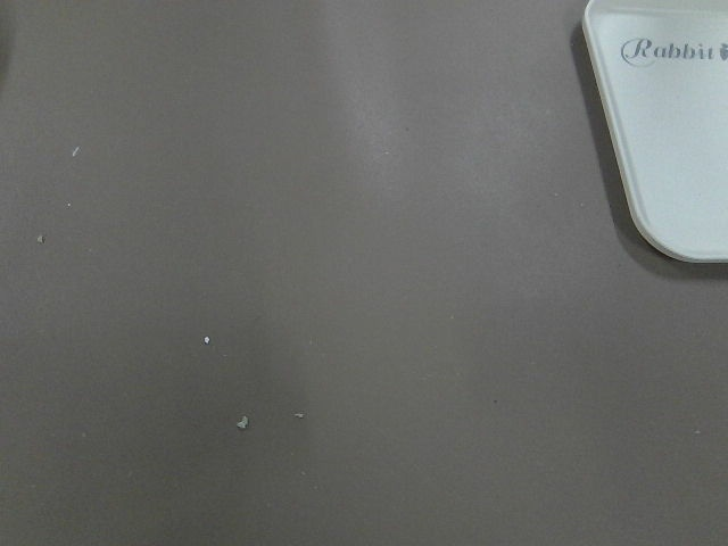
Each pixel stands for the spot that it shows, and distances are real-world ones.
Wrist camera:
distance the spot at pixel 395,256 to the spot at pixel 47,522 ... 8.6 inches.
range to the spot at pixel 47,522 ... 9.7 inches.
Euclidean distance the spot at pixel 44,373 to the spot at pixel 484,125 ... 11.7 inches.
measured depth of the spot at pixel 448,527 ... 10.1 inches.
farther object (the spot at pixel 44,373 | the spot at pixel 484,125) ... The spot at pixel 484,125.
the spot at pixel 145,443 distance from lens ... 10.3 inches.
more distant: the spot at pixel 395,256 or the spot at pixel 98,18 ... The spot at pixel 98,18.
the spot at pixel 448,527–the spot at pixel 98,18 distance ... 15.4 inches.
